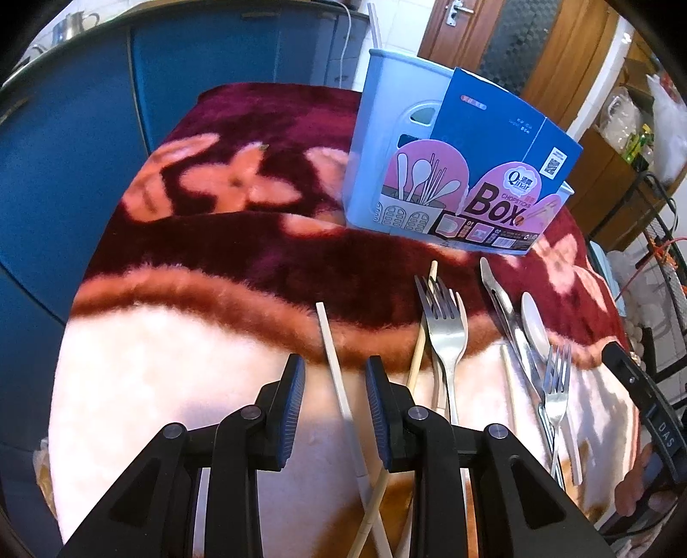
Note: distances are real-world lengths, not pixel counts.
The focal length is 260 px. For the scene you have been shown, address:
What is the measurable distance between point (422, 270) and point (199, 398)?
15.0 cm

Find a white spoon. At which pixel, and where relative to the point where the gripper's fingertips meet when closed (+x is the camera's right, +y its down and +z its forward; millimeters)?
(535,322), offset (143, -14, 22)

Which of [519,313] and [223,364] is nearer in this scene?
[223,364]

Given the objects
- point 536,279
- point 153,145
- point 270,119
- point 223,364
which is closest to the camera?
point 223,364

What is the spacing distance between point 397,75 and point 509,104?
0.065m

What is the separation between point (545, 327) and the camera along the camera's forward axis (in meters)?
0.164

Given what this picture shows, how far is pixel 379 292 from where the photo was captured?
151 millimetres

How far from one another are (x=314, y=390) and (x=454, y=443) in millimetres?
73

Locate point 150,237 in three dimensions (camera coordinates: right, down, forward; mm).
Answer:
(-127, -38, 144)

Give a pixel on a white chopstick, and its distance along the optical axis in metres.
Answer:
[333, 356], 0.125 metres

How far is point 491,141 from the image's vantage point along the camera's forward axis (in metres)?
0.114

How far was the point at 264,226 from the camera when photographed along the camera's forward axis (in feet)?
0.527

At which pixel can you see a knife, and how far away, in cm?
(500,305), 16.0 cm

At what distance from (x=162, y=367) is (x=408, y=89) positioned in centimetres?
19.0

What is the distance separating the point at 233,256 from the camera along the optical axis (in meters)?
0.146

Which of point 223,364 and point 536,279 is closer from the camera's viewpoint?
point 223,364

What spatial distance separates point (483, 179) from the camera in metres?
0.135

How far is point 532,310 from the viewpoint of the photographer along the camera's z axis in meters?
0.156

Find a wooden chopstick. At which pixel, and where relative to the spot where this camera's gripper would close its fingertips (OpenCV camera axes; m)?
(423, 326), offset (0.048, -0.016, 0.010)

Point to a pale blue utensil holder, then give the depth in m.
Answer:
[387,142], 0.130 m

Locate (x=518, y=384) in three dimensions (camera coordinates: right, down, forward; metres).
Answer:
(0.118, 0.059, 0.137)

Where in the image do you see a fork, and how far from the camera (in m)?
(445,326), 0.139 m

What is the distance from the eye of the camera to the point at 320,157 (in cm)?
21.4
